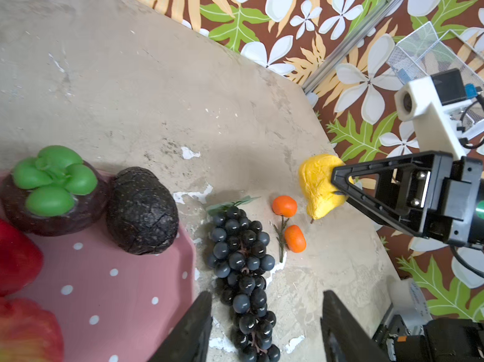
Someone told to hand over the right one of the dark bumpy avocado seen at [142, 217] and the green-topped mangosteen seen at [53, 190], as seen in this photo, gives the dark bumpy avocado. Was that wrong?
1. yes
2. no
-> 2. no
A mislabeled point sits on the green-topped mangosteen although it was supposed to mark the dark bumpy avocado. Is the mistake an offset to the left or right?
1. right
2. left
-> 2. left
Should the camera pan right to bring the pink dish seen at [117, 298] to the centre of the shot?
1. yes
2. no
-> 2. no
